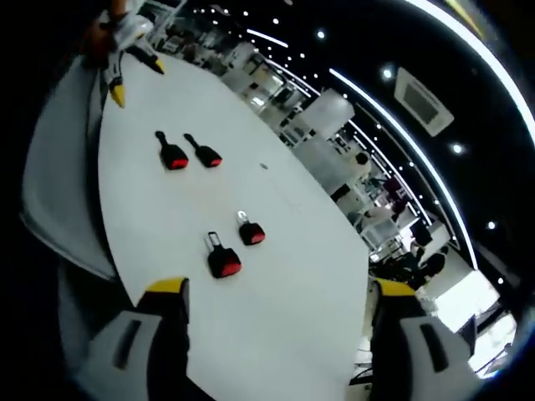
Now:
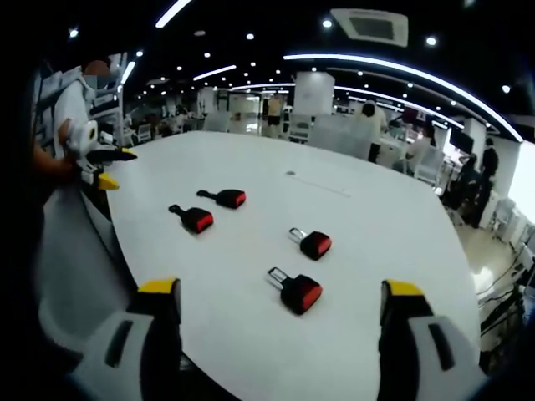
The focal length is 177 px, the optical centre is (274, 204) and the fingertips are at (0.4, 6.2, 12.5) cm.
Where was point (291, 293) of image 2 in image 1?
[217, 258]
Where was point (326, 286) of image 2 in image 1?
[245, 268]
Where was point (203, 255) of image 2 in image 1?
[163, 190]
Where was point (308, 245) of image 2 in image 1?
[246, 230]
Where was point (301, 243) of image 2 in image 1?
[242, 226]
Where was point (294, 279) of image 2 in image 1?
[224, 249]
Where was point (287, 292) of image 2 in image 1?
[214, 256]
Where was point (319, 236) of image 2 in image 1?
[258, 228]
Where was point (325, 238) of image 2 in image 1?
[261, 233]
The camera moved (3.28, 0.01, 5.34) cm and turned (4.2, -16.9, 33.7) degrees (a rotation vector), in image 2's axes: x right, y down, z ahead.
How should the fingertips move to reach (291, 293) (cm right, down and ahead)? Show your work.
Same point in image 1: (217, 258)
Lens distortion: too large to triangulate
Depth ≈ 22.3 cm
Right of the camera ≈ 2.3 cm
Down from the camera ≈ 12.4 cm
From the fingertips = (right, down, depth) − fingertips = (2.3, 12.4, 22.3) − (0.4, 6.2, 12.5) = (1.9, 6.2, 9.8) cm
Is that point where the fingertips would close? no
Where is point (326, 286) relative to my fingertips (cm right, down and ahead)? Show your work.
Same point in image 1: (245, 268)
Lens distortion: too large to triangulate
Depth ≈ 25.5 cm
Right of the camera ≈ 8.4 cm
Down from the camera ≈ 13.4 cm
From the fingertips = (right, down, depth) − fingertips = (8.4, 13.4, 25.5) − (0.4, 6.2, 12.5) = (8.0, 7.2, 13.0) cm
Is that point where the fingertips would close? no
